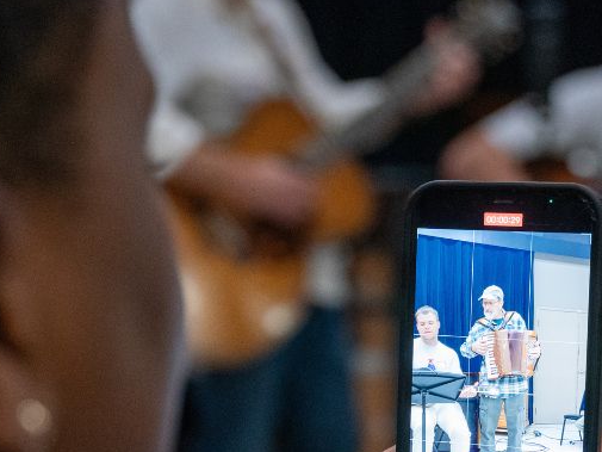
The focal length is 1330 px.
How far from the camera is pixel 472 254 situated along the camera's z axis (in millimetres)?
842

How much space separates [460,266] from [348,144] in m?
1.82

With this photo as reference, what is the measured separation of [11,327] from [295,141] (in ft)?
7.33

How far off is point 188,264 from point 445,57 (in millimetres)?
696

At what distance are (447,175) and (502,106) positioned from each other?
120cm

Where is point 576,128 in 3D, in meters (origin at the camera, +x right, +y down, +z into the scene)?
(0.59, -0.21, 2.81)

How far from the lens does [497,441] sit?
801 mm

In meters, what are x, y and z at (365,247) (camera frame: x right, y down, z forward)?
(0.21, 0.07, 4.28)

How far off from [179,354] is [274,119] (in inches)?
82.8

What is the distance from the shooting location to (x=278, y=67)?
8.72 feet

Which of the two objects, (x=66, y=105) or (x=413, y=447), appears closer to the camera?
(x=66, y=105)

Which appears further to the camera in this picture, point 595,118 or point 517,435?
point 595,118

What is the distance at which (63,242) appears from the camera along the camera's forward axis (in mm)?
449

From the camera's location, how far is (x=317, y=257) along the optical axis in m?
2.65

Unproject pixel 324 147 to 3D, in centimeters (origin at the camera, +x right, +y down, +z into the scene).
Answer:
(5, -15, 265)

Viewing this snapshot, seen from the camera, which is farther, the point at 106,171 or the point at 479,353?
the point at 479,353

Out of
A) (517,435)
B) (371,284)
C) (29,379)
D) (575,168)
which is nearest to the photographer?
(29,379)

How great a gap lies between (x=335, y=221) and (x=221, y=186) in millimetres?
265

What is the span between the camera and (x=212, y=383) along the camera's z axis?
254cm

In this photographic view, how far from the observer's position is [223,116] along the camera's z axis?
2588 millimetres

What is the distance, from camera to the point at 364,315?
4.51m

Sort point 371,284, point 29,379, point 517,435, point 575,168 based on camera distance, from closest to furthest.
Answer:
1. point 29,379
2. point 517,435
3. point 575,168
4. point 371,284

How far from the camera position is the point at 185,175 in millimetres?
2507
